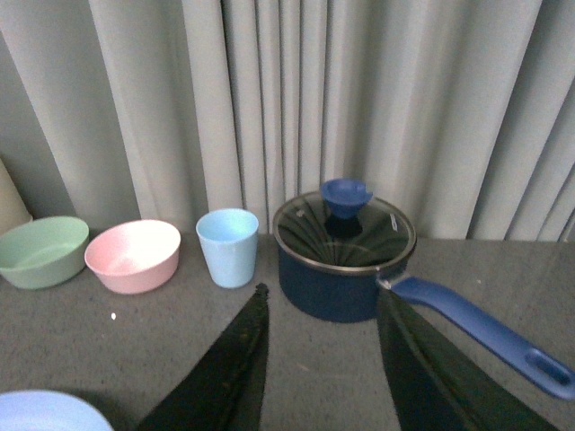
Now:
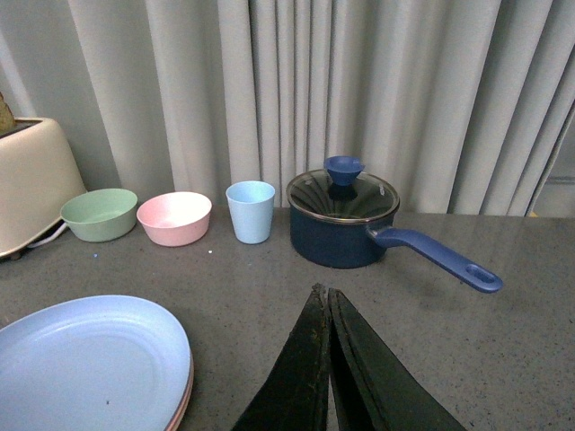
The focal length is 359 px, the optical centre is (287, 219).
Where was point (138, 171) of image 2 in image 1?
[95, 194]
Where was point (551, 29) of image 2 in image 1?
out of view
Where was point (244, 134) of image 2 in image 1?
[220, 149]
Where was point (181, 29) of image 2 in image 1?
[134, 17]
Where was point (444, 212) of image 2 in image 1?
[463, 237]
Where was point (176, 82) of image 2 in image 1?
[131, 86]
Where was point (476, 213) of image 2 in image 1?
[501, 238]
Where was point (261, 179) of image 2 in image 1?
[243, 202]
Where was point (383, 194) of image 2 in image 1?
[395, 228]
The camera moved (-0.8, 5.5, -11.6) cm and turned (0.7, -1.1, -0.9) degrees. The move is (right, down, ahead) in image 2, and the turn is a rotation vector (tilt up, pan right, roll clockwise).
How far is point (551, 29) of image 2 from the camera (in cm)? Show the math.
In image 1: out of view, so can't triangulate
Estimated depth ≈ 49.6 cm
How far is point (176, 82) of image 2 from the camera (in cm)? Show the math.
In image 1: (131, 86)
Lens distortion: small
Corrected for the turn = (131, 86) rotated by (-0.7, 1.1, 0.9) degrees = (142, 90)
Shift in x = 142 - 176 = -34 px
Pixels from centre = 142 - 287 = -145 px
Depth = (focal length * move right - pixels from centre * move ahead) / shift = (359 * (-0.8) - (-145) * (-11.6)) / (-34) = (-287.2 - 1682) / (-34) = -1969.2 / (-34) = 57.9 cm
